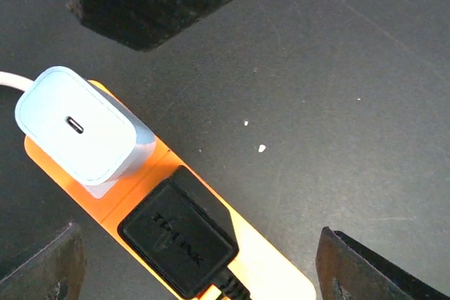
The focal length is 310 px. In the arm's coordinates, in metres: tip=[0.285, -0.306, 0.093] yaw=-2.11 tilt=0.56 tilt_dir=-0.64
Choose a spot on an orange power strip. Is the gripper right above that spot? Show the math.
Orange power strip: at (284, 293)
Going straight down, the gripper lands at: (200, 243)
Offset right in the image ~ 0.043 m
Offset up in the image ~ -0.035 m
Image right, in the arm's axes = (cos(yaw), sin(yaw)) = (cos(-2.11), sin(-2.11)) = (-0.513, -0.858)
Image up, in the arm's axes = (-sin(yaw), cos(yaw)) = (0.858, -0.513)
Move = offset right * image right + offset up * image up = 0.043 * (-0.513, -0.858) + (-0.035) * (0.858, -0.513) = (-0.052, -0.019) m
New position = tip + move = (0.285, -0.306) + (-0.052, -0.019) = (0.233, -0.325) m
Distance to move = sqrt((-0.052)**2 + (-0.019)**2) = 0.055 m
Lined up (within 0.02 m)? 0.055 >= 0.02, so no
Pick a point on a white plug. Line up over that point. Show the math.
White plug: at (88, 132)
Going straight down, the gripper lands at: (200, 243)
Offset right in the image ~ -0.039 m
Offset up in the image ~ 0.035 m
Image right, in the arm's axes = (cos(yaw), sin(yaw)) = (cos(-2.11), sin(-2.11)) = (-0.513, -0.858)
Image up, in the arm's axes = (-sin(yaw), cos(yaw)) = (0.858, -0.513)
Move = offset right * image right + offset up * image up = -0.039 * (-0.513, -0.858) + 0.035 * (0.858, -0.513) = (0.050, 0.016) m
New position = tip + move = (0.285, -0.306) + (0.050, 0.016) = (0.335, -0.290) m
Distance to move = sqrt(0.050**2 + 0.016**2) = 0.052 m
Lined up already (within 0.02 m)? 0.052 >= 0.02, so no
